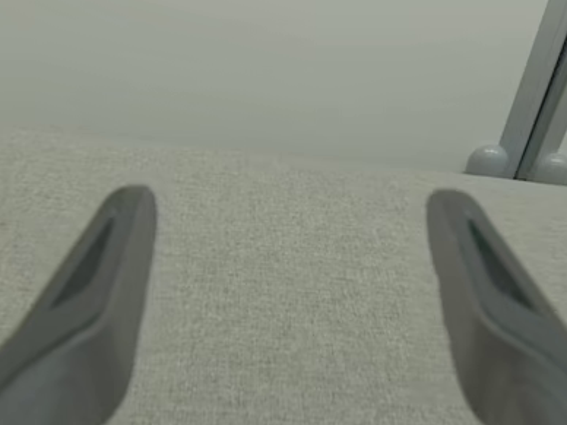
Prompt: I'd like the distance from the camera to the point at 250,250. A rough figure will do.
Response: 33 centimeters

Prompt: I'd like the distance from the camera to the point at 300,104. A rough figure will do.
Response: 70 centimeters

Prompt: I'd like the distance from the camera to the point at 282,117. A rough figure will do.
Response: 71 centimeters

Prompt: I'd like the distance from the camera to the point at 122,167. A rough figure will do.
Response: 38 centimeters

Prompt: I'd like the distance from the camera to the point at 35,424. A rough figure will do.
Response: 7 centimeters

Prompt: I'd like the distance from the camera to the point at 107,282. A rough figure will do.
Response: 9 centimeters

